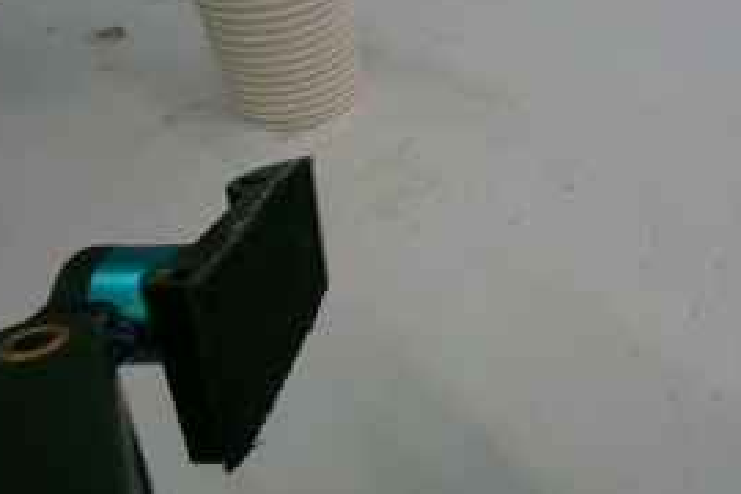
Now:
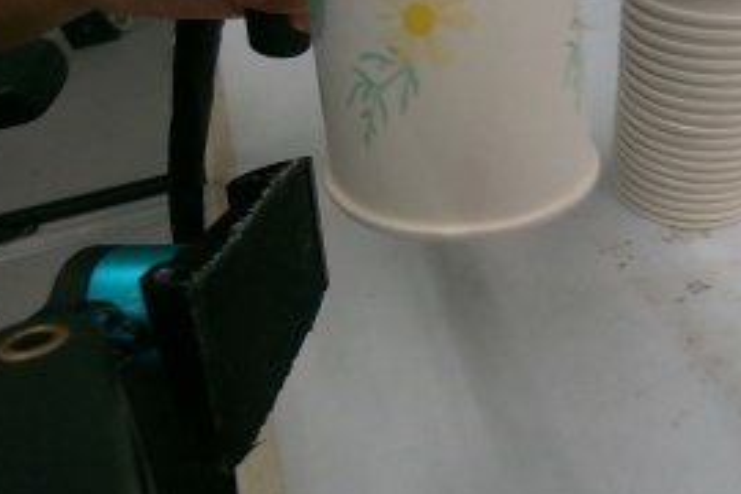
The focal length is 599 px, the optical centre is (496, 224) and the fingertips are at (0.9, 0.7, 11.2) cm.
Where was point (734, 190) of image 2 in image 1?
[323, 84]
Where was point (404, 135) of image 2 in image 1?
out of view
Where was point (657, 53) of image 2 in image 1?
out of view
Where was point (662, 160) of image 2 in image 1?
[253, 72]
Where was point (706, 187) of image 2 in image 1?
[298, 87]
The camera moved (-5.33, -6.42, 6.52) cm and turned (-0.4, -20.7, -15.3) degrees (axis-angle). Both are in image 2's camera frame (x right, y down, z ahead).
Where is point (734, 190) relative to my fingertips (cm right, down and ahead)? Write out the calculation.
Match in image 1: (323, 84)
Lens distortion: small
With the camera's turn undone = (323, 84) rotated by (0.4, 20.7, 15.3) degrees = (584, 72)
Shift in x = 584 - 734 = -150 px
Pixels from centre = 584 - 496 = 88 px
Depth = (focal length · move right - pixels from centre · move ahead) / shift = (599 · (-5.33) - 88 · 6.52) / (-150) = (-3192.67 - 573.76) / (-150) = -3766.43 / (-150) = 25.1 cm
Right of the camera = (x - centre x) · depth / focal length = (734 - 496) · 25.1 / 599 = 10.0 cm
Down from the camera = (y - centre y) · depth / focal length = (190 - 224) · 25.1 / 599 = -1.4 cm
From the fingertips = (right, down, depth) - fingertips = (10.0, -1.4, 25.1) - (0.9, 0.7, 11.2) = (9.1, -2.1, 13.9) cm
Between the fingers? no
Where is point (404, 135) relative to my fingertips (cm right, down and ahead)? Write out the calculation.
Match in image 1: out of view, so can't triangulate
Depth by eye ≈ 12.1 cm
Right of the camera = (x - centre x) · depth / focal length = (404 - 496) · 12.1 / 599 = -1.9 cm
Down from the camera = (y - centre y) · depth / focal length = (135 - 224) · 12.1 / 599 = -1.8 cm
From the fingertips = (right, down, depth) - fingertips = (-1.9, -1.8, 12.1) - (0.9, 0.7, 11.2) = (-2.8, -2.5, 0.9) cm
Between the fingers? no
